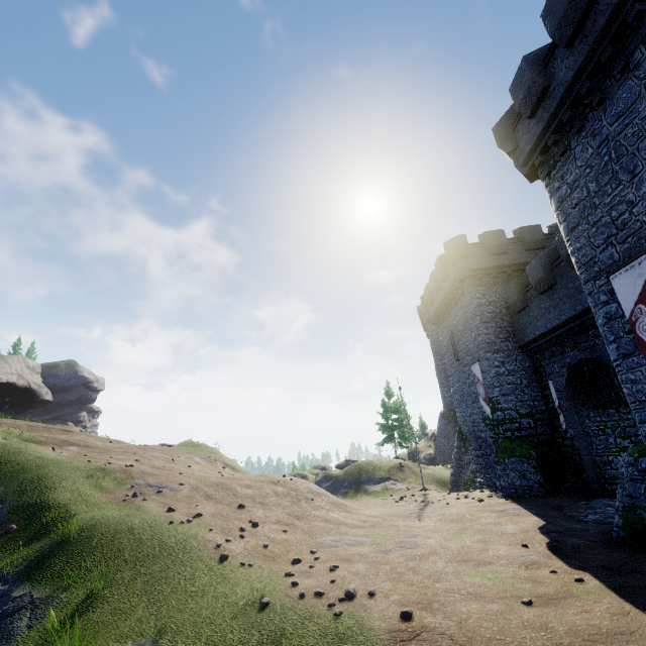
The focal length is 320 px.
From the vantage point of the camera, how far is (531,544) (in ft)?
34.4

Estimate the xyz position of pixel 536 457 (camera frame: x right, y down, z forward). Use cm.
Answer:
(1228, 775, 1858)

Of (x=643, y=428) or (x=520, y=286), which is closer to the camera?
(x=643, y=428)

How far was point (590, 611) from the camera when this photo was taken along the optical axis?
21.6 feet

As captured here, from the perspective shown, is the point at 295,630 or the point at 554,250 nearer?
the point at 295,630

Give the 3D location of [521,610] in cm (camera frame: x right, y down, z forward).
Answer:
(418, 606, 681)

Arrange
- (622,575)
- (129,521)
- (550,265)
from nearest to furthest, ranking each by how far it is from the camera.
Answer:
(622,575)
(129,521)
(550,265)

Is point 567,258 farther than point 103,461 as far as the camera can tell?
No

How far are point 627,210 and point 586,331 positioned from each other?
26.3ft

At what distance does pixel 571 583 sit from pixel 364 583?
196 inches

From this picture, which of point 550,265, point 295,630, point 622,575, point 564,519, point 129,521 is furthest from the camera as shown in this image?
point 550,265

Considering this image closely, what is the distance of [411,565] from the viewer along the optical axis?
31.7 feet

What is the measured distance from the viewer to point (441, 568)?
364 inches

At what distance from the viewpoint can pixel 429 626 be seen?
6625 mm

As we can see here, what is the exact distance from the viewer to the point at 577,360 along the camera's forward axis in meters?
16.5

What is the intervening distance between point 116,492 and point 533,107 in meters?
24.2

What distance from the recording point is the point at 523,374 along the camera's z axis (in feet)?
68.7

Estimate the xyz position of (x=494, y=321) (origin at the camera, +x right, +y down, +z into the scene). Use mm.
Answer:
(11819, -105, 22312)

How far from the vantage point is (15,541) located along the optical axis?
1118 cm

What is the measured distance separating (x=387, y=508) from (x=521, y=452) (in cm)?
881

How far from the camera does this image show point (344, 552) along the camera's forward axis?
36.9 ft

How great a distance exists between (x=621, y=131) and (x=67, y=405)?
95.2 metres

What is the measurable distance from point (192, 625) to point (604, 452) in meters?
20.1
